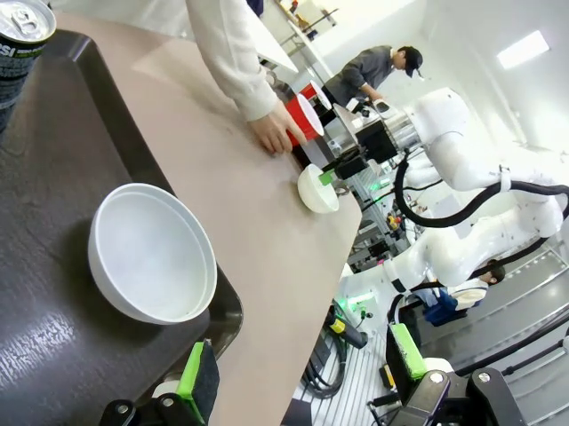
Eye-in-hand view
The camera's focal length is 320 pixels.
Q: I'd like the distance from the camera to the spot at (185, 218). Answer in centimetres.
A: 27.0 centimetres, roughly.
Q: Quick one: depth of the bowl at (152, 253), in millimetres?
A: I'd estimate 264 millimetres.
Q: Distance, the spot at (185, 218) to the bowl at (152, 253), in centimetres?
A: roughly 4.3 centimetres
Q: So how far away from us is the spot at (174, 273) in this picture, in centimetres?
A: The camera is 26.5 centimetres from the spot at (174, 273).
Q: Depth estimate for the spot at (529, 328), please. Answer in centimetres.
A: I'd estimate 306.6 centimetres.
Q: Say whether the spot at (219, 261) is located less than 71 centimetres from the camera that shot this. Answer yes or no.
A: yes
